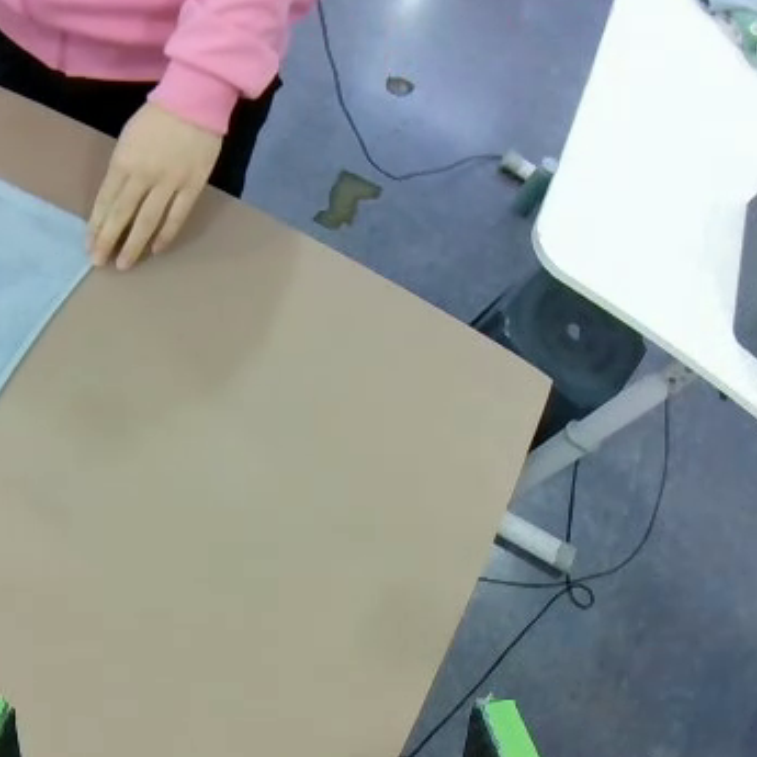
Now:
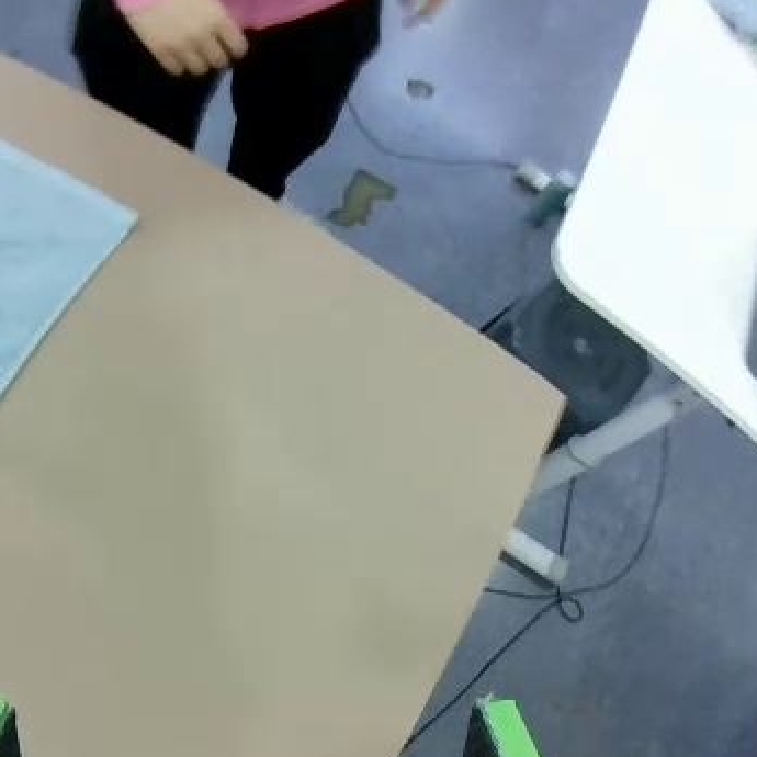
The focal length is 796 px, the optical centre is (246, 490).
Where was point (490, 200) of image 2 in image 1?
[476, 193]
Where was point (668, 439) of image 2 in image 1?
[668, 420]
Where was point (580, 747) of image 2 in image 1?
[599, 733]
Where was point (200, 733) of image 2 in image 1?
[201, 741]
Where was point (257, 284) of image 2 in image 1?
[234, 290]
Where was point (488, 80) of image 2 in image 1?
[466, 71]
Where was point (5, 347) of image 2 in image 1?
out of view
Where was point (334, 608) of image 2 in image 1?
[329, 609]
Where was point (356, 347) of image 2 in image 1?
[337, 347]
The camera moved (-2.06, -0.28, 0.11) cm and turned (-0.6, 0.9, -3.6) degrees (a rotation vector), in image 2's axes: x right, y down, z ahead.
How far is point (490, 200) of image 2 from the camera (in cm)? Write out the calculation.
Match in image 1: (476, 193)
Lens distortion: too large to triangulate
Depth by eye ≈ 194.6 cm
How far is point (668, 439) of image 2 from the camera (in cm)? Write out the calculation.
Match in image 1: (668, 420)
Lens distortion: too large to triangulate
Depth by eye ≈ 185.4 cm
